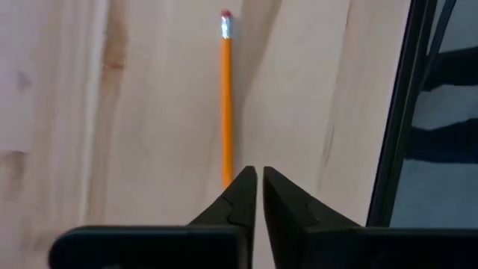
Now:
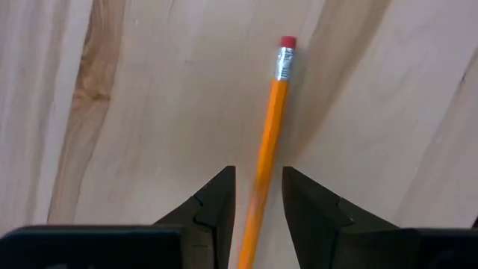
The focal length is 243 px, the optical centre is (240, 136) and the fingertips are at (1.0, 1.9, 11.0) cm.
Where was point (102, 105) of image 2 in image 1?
[118, 75]
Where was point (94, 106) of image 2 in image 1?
[113, 74]
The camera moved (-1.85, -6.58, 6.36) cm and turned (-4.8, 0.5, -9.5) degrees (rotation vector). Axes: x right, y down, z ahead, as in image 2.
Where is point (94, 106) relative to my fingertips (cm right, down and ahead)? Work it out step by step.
Match in image 1: (113, 74)
Lens distortion: small
Corrected for the turn = (113, 74) rotated by (4.8, -0.5, 9.5) degrees = (121, 30)
Parallax in y = 30 - 106 = -76 px
Pixels from centre = 30 - 136 = -106 px
Depth = (focal length * move down - pixels from centre * move ahead) / parallax = (243 * (-6.58) - (-106) * 6.36) / (-76) = (-1598.94 - (-674.16)) / (-76) = -924.78 / (-76) = 12.2 cm
Right of the camera = (x - centre x) * depth / focal length = (94 - 240) * 12.2 / 243 = -7.3 cm
Down from the camera = (y - centre y) * depth / focal length = (106 - 136) * 12.2 / 243 = -1.5 cm
Offset = (right, down, depth) - fingertips = (-7.3, -1.5, 12.2) - (1.0, 1.9, 11.0) = (-8.3, -3.4, 1.2) cm
Between the fingers? no
